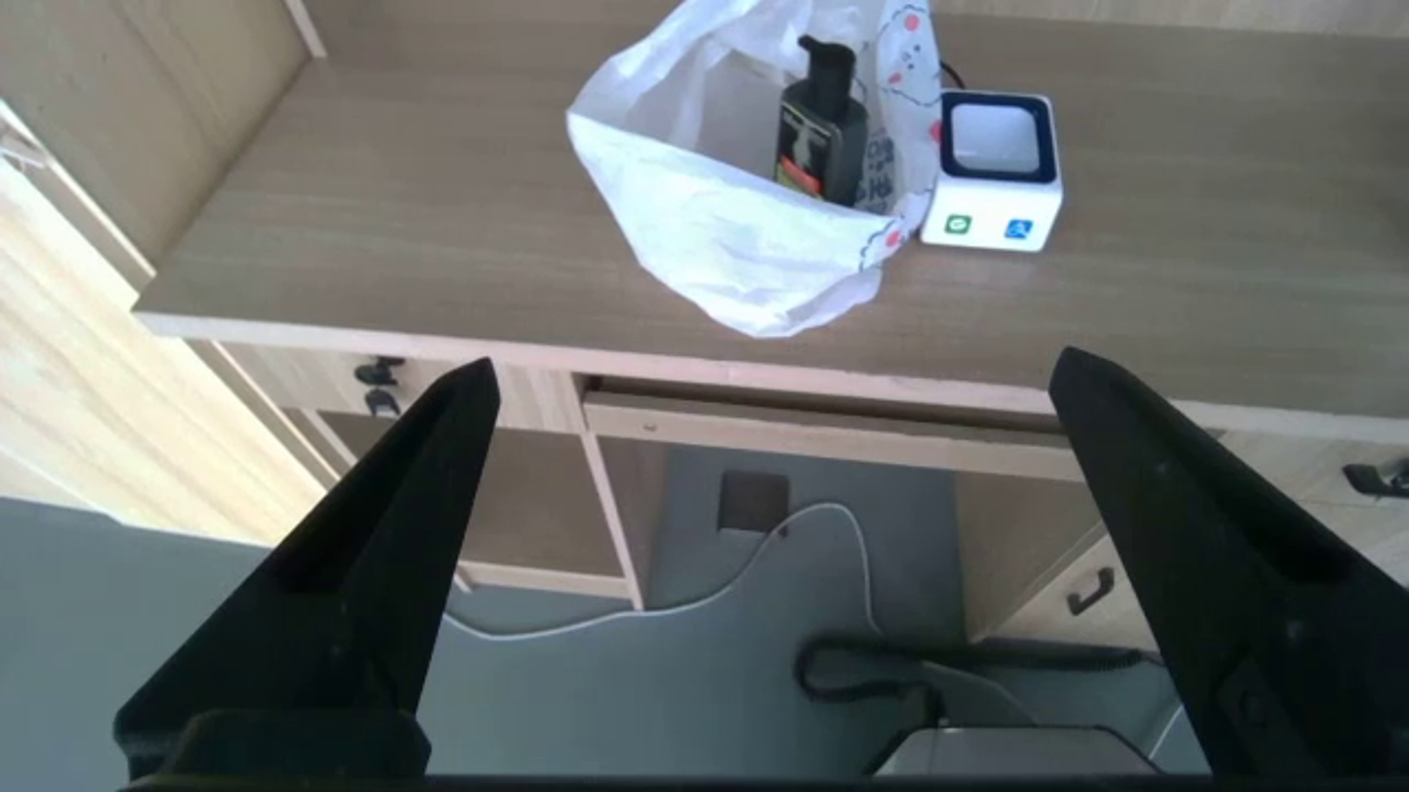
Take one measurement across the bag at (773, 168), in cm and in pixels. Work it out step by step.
Physical span ≈ 24.2 cm
Edge pixels: (586, 168), (936, 168)
Span in pixels = 936 - 586 = 350 px
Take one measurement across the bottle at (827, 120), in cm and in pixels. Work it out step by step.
Physical span ≈ 6.0 cm
Edge pixels: (782, 115), (865, 125)
Span in pixels = √((865 - 782)² + (125 - 115)²) = 84 px
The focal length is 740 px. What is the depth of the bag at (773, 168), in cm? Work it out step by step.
Distance = focal length × physical span / span in pixels = 740 × 24.2 / 350 = 51.2 cm
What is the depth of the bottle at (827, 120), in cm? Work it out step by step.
Distance = focal length × physical span / span in pixels = 740 × 6.0 / 84 = 52.9 cm
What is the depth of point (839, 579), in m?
1.147
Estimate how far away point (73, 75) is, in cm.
49.7
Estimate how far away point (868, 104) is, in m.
0.590
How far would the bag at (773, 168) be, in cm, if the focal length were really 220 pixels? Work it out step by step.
Distance = focal length × physical span / span in pixels = 220 × 24.2 / 350 = 15.2 cm
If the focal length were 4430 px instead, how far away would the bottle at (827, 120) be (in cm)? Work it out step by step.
Distance = focal length × physical span / span in pixels = 4430 × 6.0 / 84 = 316.4 cm
